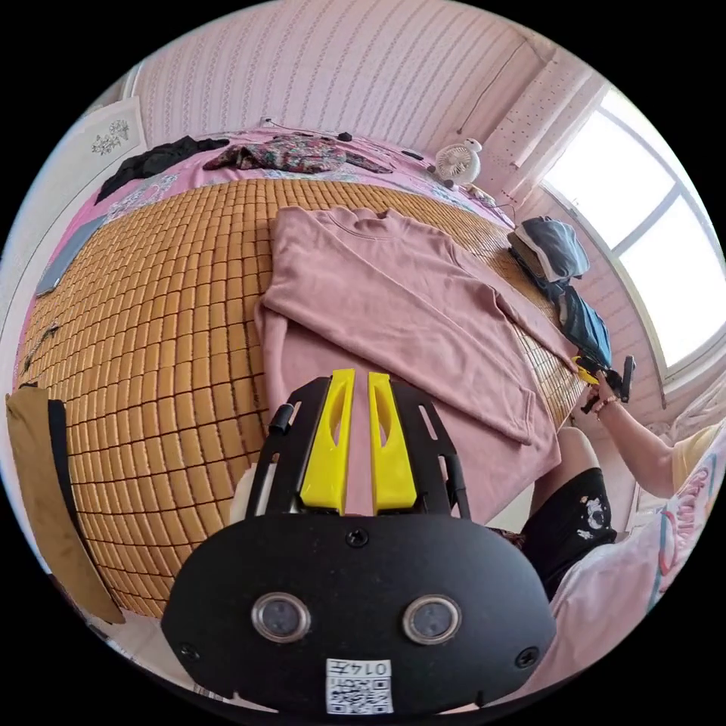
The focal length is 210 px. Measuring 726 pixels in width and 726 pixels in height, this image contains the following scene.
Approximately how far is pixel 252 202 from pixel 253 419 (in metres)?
0.41

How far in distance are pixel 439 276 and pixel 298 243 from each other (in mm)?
250

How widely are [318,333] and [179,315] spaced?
177 millimetres

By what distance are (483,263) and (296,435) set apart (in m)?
0.56

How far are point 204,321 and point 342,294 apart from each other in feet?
0.56

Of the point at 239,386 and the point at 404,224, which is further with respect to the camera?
the point at 404,224

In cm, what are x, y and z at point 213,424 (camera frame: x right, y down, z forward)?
(-14.3, 5.1, 16.8)

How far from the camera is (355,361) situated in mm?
230

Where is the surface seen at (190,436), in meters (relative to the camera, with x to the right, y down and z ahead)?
(-0.164, 0.063, 0.156)

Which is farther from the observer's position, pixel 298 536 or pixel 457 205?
pixel 457 205

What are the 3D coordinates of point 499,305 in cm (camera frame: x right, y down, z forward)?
(28.0, -13.5, 37.9)

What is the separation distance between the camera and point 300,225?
0.26m

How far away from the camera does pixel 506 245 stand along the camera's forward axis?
612mm

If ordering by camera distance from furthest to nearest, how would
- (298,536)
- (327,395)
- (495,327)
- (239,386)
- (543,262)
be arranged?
(543,262)
(495,327)
(239,386)
(327,395)
(298,536)

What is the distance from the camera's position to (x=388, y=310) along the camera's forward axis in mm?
274

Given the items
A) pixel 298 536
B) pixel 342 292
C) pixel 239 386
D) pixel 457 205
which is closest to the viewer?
pixel 298 536

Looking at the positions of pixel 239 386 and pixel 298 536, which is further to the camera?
pixel 239 386

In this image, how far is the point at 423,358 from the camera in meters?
0.26

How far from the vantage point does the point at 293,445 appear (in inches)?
2.98

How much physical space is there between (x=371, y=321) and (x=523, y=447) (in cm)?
30.1

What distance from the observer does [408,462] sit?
2.83 inches

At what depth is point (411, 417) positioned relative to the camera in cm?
9.1

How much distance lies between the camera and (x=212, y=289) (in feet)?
0.71
